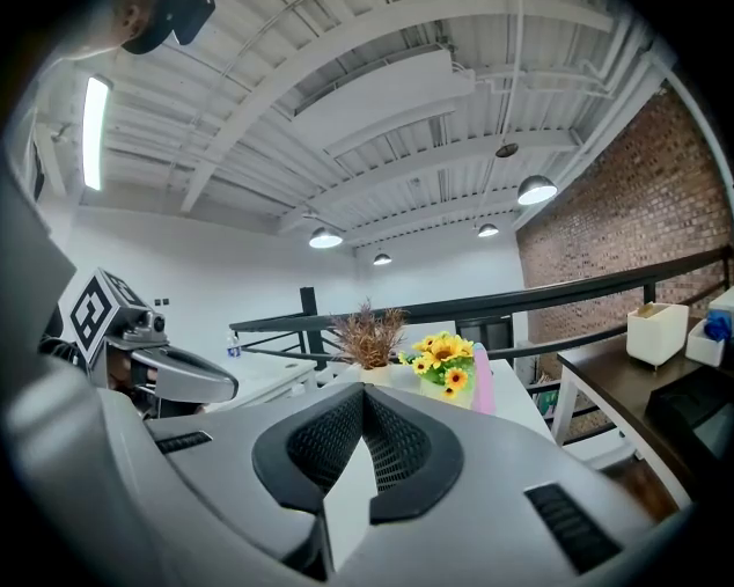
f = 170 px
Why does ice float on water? Ice floats because it is less dense than liquid water.
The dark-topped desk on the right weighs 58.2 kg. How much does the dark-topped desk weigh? The dark-topped desk weighs 58.2 kg.
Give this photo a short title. Gripper View of a Loft Workspace
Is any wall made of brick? Yes, the one on the right.
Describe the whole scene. A grey gripper with black textured fingers fills the foreground of a fisheye view, with another gripper-like device carrying a black-and-white marker on the left. Beyond are white tables with a reddish-brown plant and yellow flowers, a dark railing, and a dark-topped desk on the right. The room has a white beamed ceiling with hanging lamps, white walls and a brick wall.
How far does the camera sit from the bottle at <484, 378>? 0.5 feet
